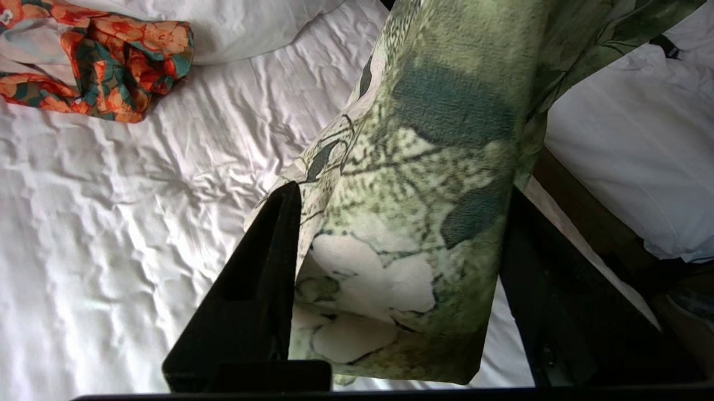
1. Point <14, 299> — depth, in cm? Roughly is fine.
Roughly 55 cm
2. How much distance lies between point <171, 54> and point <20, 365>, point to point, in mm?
Roughly 598 mm
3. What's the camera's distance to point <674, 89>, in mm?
Roughly 1068 mm
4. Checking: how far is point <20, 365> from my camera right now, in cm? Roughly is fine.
Roughly 51 cm
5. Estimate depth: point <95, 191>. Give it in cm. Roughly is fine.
Roughly 66 cm
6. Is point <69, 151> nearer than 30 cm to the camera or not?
No
